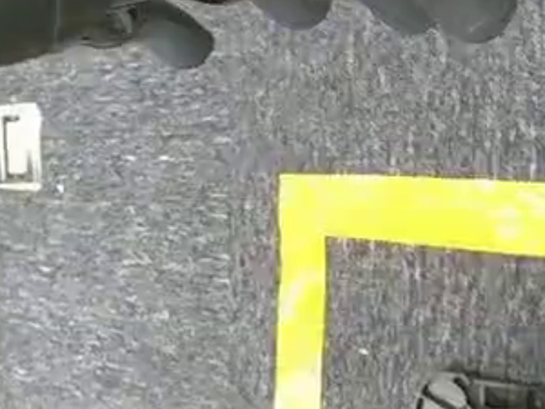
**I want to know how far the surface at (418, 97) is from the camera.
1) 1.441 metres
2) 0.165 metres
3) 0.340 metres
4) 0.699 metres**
4) 0.699 metres

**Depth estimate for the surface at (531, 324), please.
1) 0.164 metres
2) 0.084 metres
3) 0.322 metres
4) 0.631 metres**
4) 0.631 metres

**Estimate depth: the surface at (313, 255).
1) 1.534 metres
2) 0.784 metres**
2) 0.784 metres

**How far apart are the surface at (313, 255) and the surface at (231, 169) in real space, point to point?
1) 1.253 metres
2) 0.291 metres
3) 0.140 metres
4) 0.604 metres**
3) 0.140 metres

